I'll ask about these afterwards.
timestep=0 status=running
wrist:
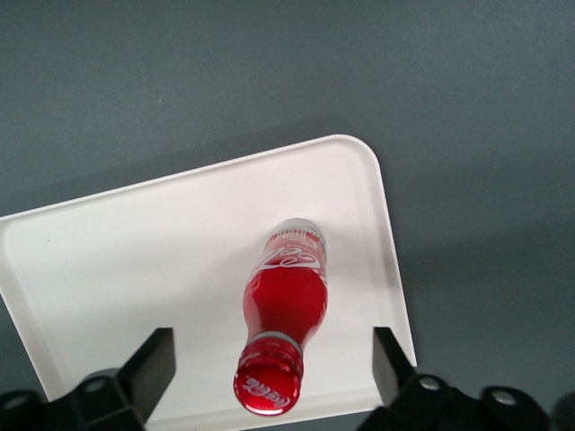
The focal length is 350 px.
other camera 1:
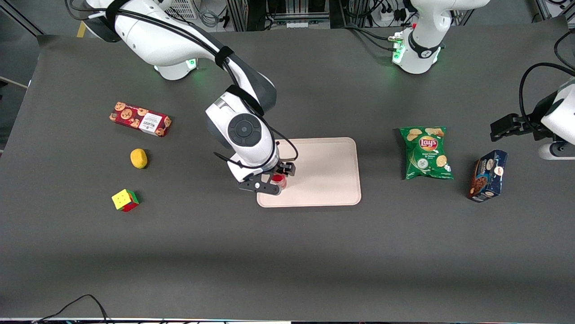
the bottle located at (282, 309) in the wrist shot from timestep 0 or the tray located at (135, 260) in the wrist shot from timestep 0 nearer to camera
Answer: The bottle is in front.
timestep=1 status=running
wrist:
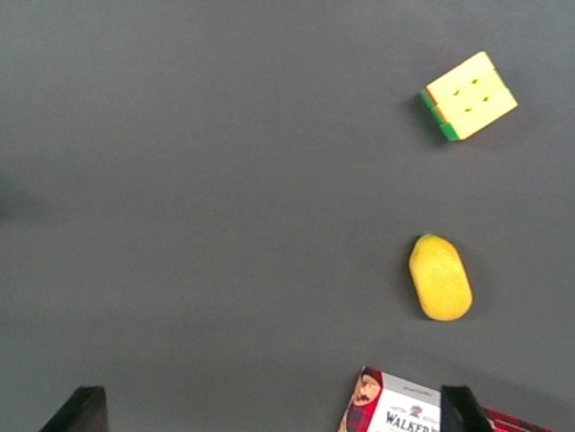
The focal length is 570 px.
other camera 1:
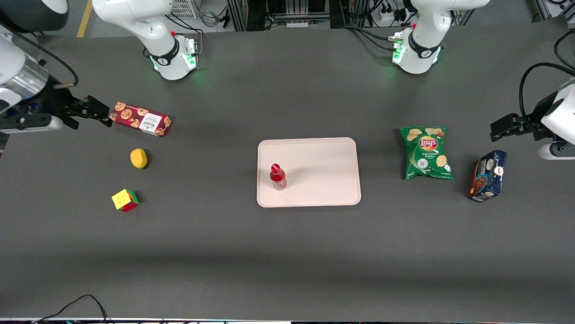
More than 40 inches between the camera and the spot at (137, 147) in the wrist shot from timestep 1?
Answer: No
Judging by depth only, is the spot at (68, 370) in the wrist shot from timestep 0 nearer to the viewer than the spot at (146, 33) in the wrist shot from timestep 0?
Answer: No
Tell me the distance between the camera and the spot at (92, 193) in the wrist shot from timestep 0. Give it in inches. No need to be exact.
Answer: Around 12 inches.
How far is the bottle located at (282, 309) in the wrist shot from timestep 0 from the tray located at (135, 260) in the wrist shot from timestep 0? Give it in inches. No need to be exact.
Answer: The distance is about 8 inches.
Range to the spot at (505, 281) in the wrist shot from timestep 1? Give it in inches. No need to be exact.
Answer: It's roughly 22 inches from the lens.
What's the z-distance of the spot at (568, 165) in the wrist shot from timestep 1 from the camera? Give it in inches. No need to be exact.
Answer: Close to 21 inches.
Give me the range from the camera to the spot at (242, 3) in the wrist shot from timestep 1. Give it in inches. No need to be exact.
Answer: Somewhere near 21 inches.
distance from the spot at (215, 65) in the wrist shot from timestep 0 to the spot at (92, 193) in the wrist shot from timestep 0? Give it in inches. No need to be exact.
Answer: It's about 6 inches.
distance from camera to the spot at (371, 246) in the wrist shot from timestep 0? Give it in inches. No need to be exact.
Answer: Around 12 inches.
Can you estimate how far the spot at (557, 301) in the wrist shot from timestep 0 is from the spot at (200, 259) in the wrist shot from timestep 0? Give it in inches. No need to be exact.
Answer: Approximately 13 inches.
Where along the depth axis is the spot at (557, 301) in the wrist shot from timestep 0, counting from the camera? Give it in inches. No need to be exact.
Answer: 12 inches or so.
